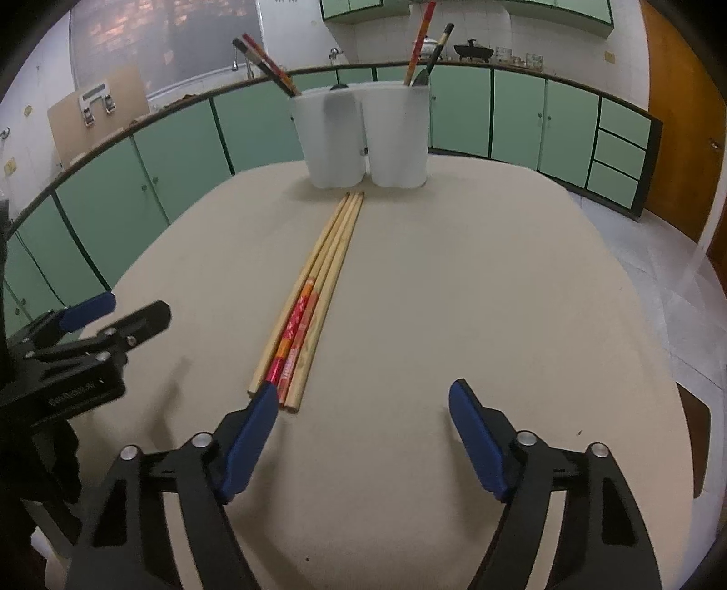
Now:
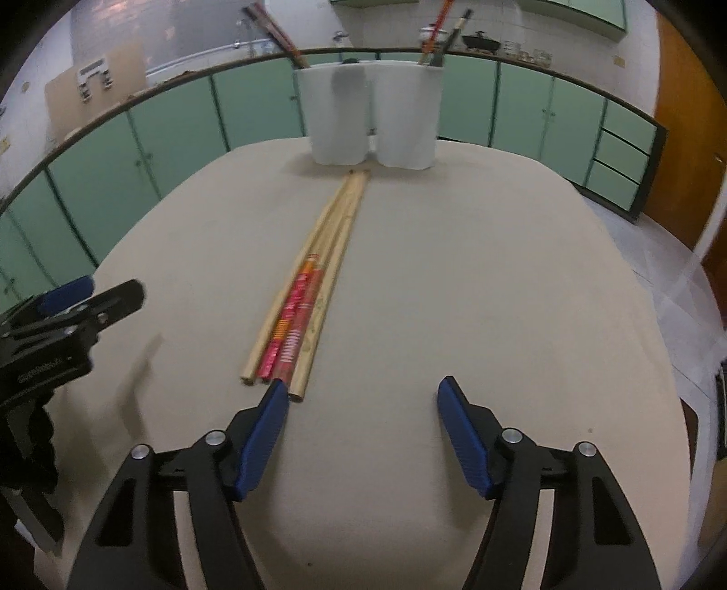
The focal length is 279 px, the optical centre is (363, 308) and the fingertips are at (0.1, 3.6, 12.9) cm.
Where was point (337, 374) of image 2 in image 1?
[330, 387]
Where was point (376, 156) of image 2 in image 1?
[371, 177]
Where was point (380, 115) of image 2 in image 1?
[372, 138]
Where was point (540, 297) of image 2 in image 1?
[532, 307]
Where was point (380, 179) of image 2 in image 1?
[375, 201]
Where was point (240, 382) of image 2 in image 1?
[247, 397]
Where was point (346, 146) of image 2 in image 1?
[341, 169]
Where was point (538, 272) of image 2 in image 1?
[529, 283]
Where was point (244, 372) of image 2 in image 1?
[250, 388]
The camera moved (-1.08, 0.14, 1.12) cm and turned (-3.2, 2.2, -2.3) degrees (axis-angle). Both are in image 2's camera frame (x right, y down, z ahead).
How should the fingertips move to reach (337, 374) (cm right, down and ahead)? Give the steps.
Same point in image 1: (330, 387)
Lens distortion: small
Corrected for the turn = (330, 387) rotated by (3.2, -2.2, 2.3) degrees = (317, 369)
Disparity in x = 317 - 337 = -20 px
Pixels from centre = 317 - 363 = -46 px
Depth = (focal length * move right - pixels from centre * move ahead) / disparity = (279 * (-1.08) - (-46) * 1.12) / (-20) = (-301.32 - (-51.52)) / (-20) = -249.8 / (-20) = 12.5 cm
Right of the camera = (x - centre x) * depth / focal length = (337 - 363) * 12.5 / 279 = -1.2 cm
Down from the camera = (y - centre y) * depth / focal length = (374 - 308) * 12.5 / 279 = 3.0 cm
Offset = (right, down, depth) - fingertips = (-1.2, 3.0, 12.5) - (0.1, 3.6, 12.9) = (-1.3, -0.6, -0.4) cm
Would closing now pinch that exact spot? yes
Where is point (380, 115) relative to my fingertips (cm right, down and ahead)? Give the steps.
Same point in image 1: (372, 138)
Lens distortion: too large to triangulate
Depth ≈ 23.3 cm
Right of the camera ≈ 1.7 cm
Down from the camera ≈ -19.6 cm
Offset = (right, down, depth) - fingertips = (1.7, -19.6, 23.3) - (0.1, 3.6, 12.9) = (1.6, -23.2, 10.4) cm
Would closing now pinch that exact spot? no
